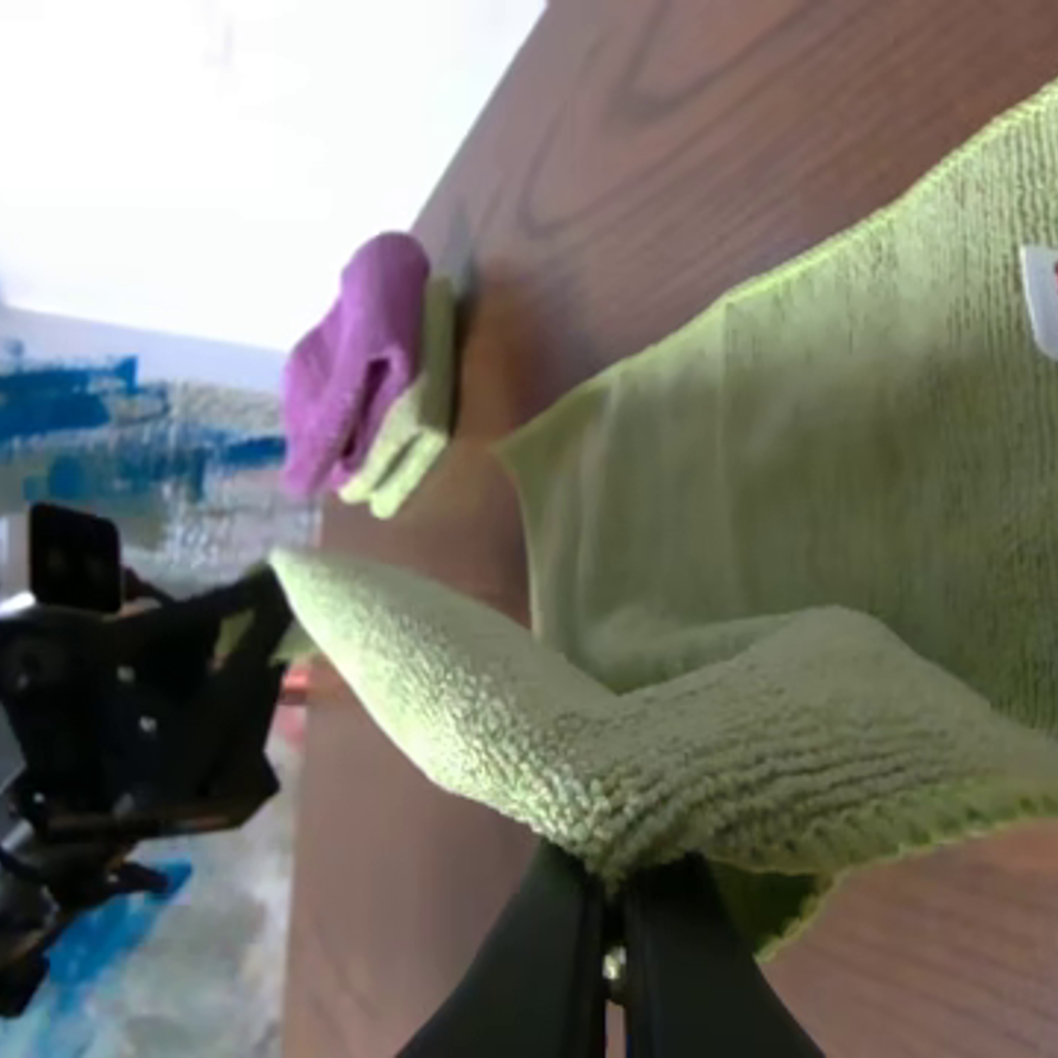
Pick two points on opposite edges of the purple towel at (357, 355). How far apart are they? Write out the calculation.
Real size ≈ 15.4 cm
Opposite edges: (286, 476), (421, 249)
Size in the image = √((421 − 286)² + (476 − 249)²) = 264 px
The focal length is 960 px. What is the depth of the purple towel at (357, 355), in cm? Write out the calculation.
Distance = focal length × real size / size in the image = 960 × 15.4 / 264 = 56.0 cm
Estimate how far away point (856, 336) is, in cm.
21.6
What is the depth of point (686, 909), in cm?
6.9
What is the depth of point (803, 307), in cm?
23.4
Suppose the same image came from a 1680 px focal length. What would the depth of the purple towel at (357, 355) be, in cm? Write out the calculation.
Distance = focal length × real size / size in the image = 1680 × 15.4 / 264 = 98.0 cm
